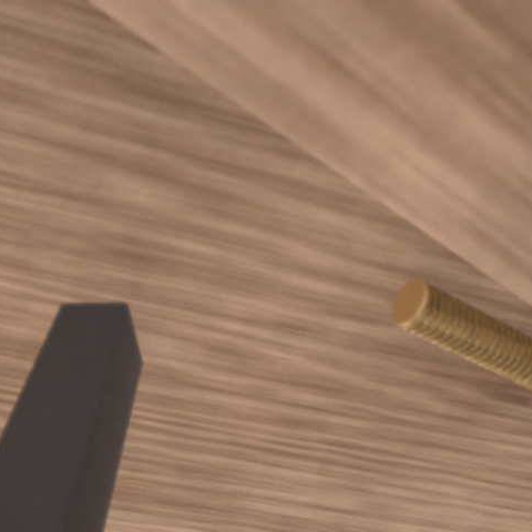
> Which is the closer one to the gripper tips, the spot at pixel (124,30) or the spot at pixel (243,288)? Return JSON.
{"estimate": "spot at pixel (243,288)"}
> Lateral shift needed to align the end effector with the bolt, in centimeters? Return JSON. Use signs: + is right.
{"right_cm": 2.4}
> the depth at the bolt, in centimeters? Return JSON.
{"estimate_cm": 9.4}
